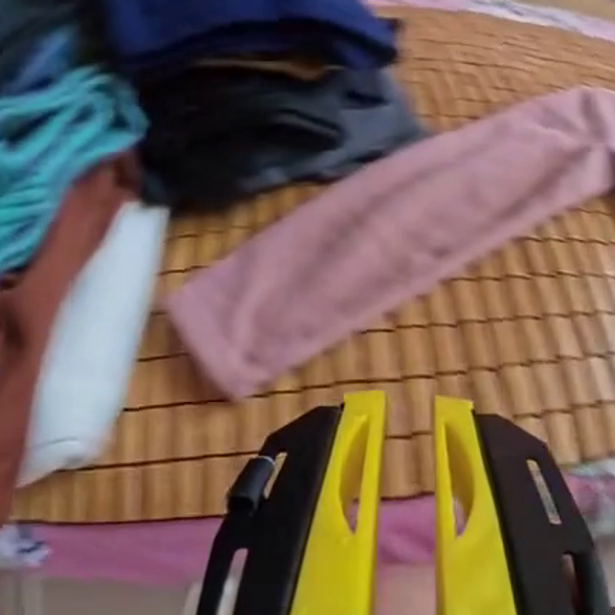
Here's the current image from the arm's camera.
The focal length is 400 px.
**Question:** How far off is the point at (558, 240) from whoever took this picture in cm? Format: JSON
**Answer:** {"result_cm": 35.7}

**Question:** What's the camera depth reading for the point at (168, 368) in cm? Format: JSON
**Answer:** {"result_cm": 32.3}

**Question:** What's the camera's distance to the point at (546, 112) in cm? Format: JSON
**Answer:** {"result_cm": 45.0}

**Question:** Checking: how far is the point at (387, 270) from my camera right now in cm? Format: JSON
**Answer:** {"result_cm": 33.7}

